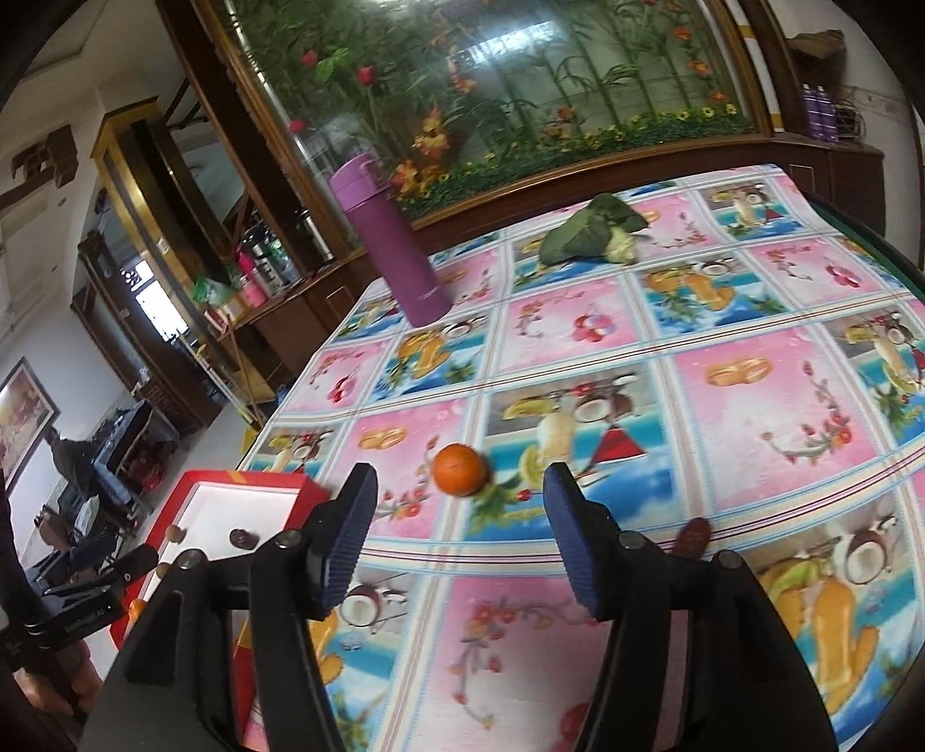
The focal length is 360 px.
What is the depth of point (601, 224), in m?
0.348
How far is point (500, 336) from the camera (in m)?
0.354
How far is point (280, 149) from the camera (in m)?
1.131
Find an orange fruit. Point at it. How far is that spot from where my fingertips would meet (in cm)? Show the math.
Where the fingertips would meet: pixel (461, 479), depth ≈ 12.9 cm
Orange fruit: pixel (461, 471), depth ≈ 21.0 cm
Ahead = object depth - fingertip depth = 21.0 - 12.9 = 8.1 cm
Right of the fingertips ≈ 0.1 cm
Down from the fingertips ≈ 1.7 cm
Total distance = sqrt(ahead^2 + right^2 + down^2) = sqrt(8.1^2 + 0.1^2 + 1.7^2) = 8.3 cm
